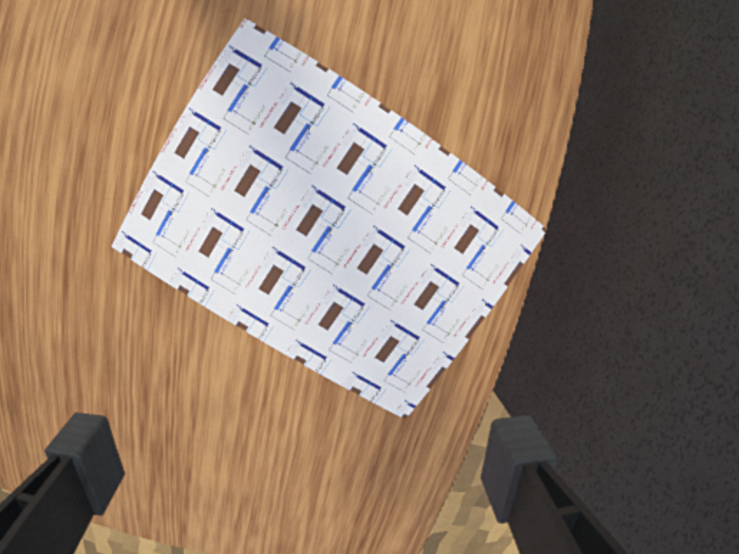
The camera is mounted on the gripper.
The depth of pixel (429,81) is 32.2 centimeters.
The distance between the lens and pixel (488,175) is 34.8 centimeters.
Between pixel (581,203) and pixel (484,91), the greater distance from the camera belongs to pixel (581,203).
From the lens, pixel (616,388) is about 65.2 centimeters away.
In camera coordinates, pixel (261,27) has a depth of 29.7 centimeters.
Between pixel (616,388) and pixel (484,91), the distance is 55.5 centimeters.
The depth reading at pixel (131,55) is 28.9 centimeters.
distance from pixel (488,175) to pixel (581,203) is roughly 61.0 centimeters
